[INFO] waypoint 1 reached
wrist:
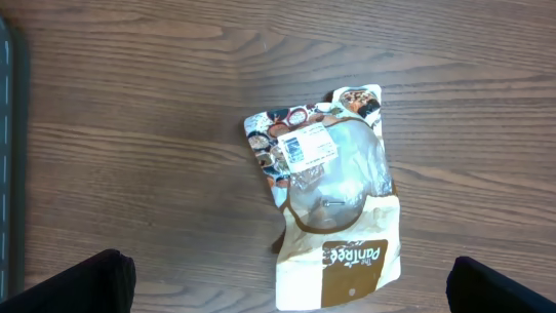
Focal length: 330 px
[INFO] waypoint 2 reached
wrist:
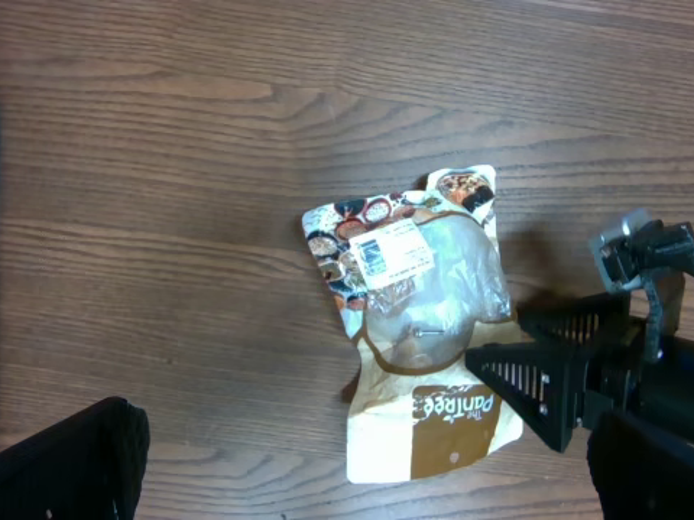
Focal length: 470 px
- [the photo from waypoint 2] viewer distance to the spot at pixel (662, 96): 360 mm
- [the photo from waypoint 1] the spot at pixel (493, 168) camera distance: 370 mm
